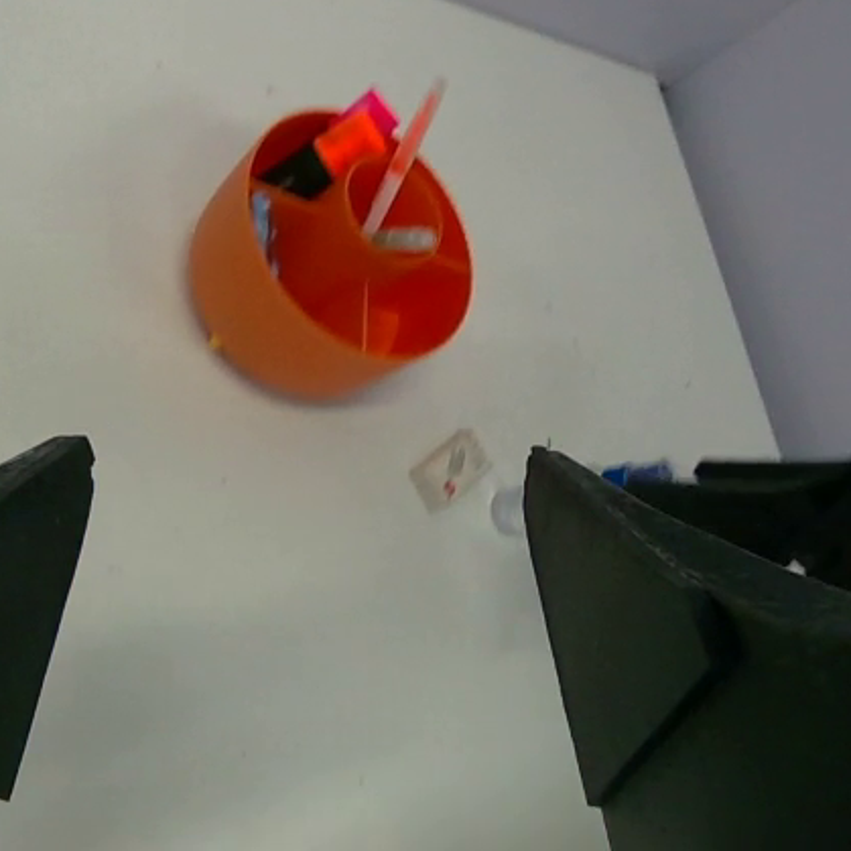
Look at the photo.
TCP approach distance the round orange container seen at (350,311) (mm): 211
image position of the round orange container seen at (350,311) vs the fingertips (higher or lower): higher
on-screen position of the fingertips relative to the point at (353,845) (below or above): above
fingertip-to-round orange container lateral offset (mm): right 12
